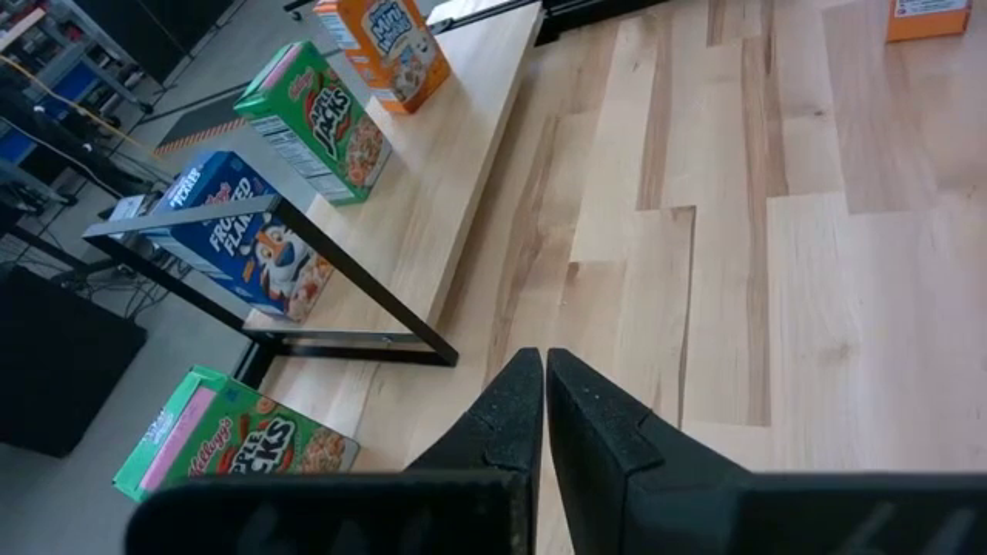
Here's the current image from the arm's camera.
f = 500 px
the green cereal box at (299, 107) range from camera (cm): 39
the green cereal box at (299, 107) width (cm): 8
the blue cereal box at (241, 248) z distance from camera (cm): 35
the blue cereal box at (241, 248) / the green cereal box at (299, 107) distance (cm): 13
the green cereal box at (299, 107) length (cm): 12
